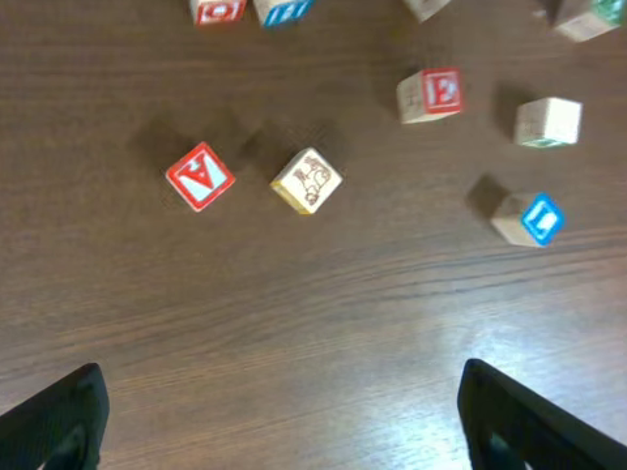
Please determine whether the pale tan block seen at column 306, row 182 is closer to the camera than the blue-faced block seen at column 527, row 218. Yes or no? Yes
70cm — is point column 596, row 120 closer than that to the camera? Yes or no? Yes
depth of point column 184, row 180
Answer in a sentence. The z-distance from the camera to point column 184, row 180 is 24.4cm.
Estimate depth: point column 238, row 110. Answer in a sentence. The distance between the lens and point column 238, row 110 is 28.1cm.
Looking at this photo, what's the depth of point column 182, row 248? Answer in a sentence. In camera coordinates, point column 182, row 248 has a depth of 27.5cm.
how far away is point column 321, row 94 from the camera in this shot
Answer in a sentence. In camera coordinates, point column 321, row 94 has a depth of 29.9cm.
